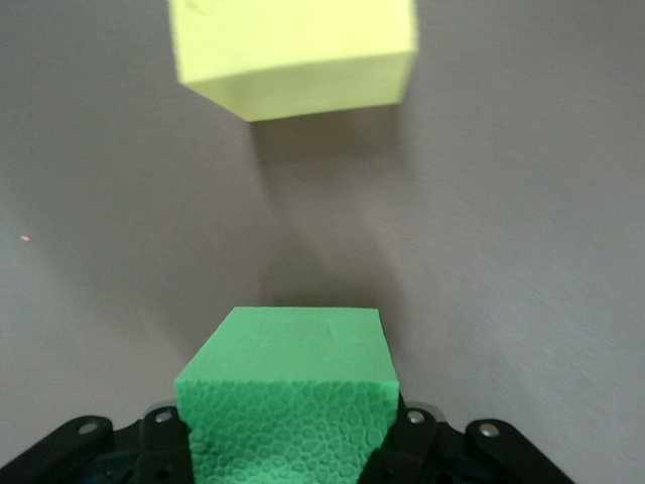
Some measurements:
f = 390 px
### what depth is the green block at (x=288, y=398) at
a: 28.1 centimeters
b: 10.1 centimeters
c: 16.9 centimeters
b

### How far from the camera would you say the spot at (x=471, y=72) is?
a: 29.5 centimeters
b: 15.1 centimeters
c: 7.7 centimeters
b

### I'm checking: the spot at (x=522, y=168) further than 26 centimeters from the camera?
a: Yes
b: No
b

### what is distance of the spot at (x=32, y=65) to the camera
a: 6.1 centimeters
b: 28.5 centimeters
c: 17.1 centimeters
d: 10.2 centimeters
c

